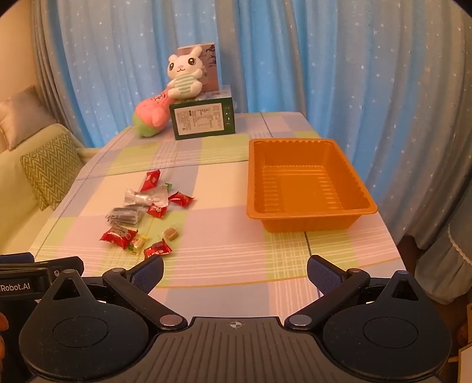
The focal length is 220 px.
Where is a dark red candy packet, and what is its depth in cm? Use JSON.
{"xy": [179, 198], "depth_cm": 45.2}
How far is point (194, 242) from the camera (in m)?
0.382
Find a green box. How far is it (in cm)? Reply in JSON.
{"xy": [205, 115], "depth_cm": 66.7}
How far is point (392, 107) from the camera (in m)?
0.755
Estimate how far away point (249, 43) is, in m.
0.747
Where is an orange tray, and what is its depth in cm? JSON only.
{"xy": [303, 185], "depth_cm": 48.1}
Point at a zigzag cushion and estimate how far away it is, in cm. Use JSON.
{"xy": [51, 168], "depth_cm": 99.5}
